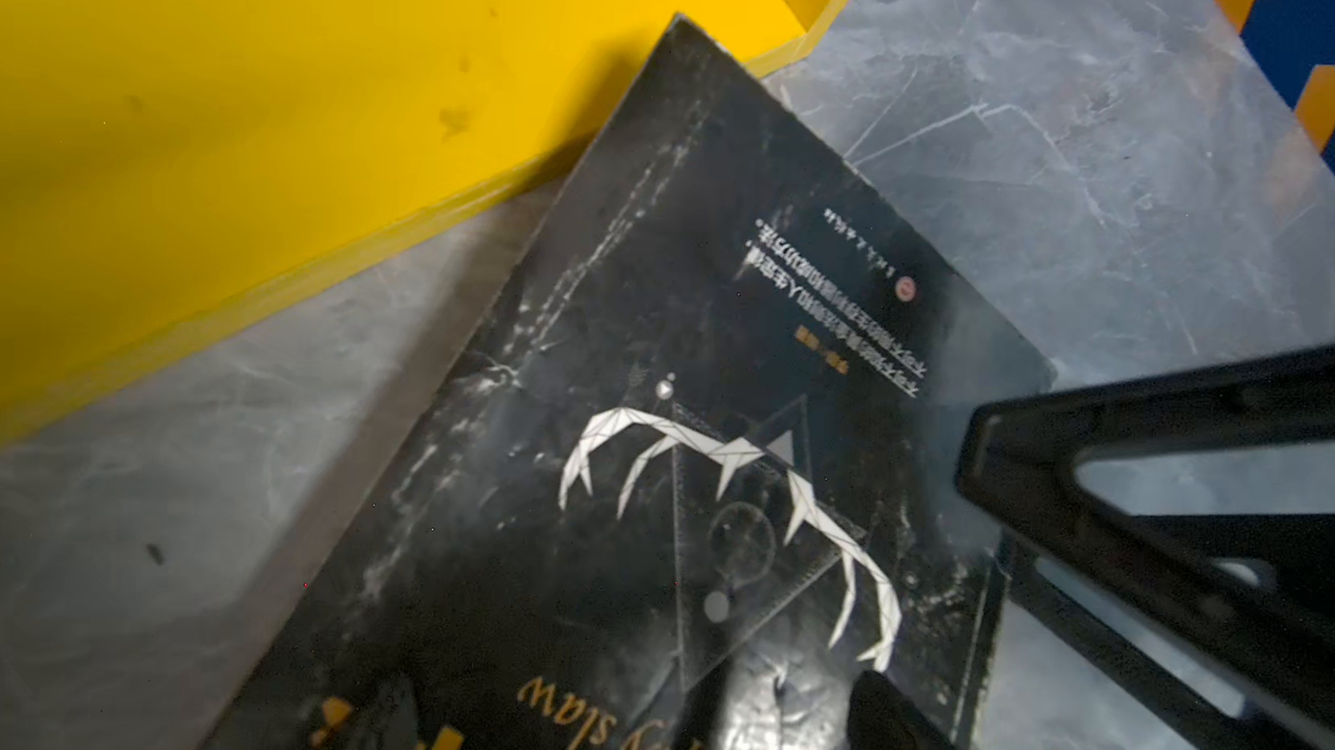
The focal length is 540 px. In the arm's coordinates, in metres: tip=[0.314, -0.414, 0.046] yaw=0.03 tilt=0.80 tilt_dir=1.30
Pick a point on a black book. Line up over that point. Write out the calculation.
Black book: at (637, 508)
Going straight down, the gripper lands at: (614, 694)
Error right in the image ≈ 0.004 m
Error up in the image ≈ 0.033 m
Image right, in the arm's axes = (cos(yaw), sin(yaw)) = (cos(0.03), sin(0.03)) = (1.000, 0.030)
Image up, in the arm's axes = (-sin(yaw), cos(yaw)) = (-0.030, 1.000)
Move = error right × image right + error up × image up = 0.004 × (1.000, 0.030) + 0.033 × (-0.030, 1.000) = (0.003, 0.033) m
Goal = tip + move = (0.314, -0.414) + (0.003, 0.033) = (0.317, -0.381) m
Distance to move = √(0.003² + 0.033²) = 0.033 m
Lined up before the move (within 0.02 m)? 0.033 ≥ 0.02, so no
